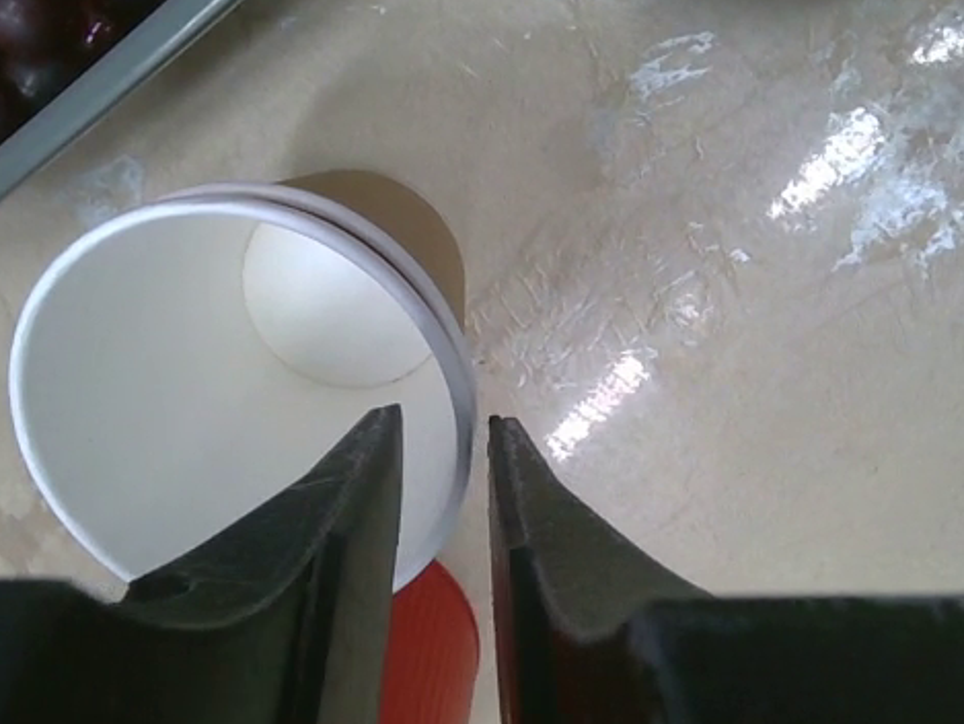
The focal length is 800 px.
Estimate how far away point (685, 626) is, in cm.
3.3
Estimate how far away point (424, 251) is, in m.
0.220
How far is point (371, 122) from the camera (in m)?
0.233
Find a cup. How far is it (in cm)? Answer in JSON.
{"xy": [216, 332], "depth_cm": 20.2}
